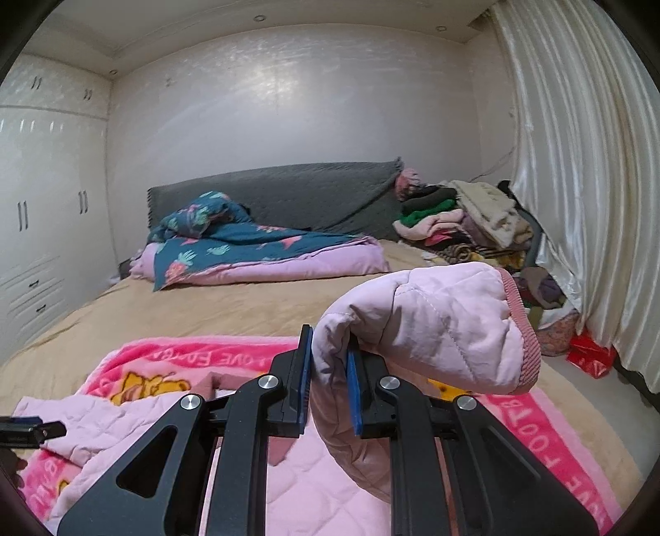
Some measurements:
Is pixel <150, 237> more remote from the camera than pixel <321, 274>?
yes

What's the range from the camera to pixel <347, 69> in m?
about 1.71 meters

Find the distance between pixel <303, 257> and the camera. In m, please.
about 1.19 meters

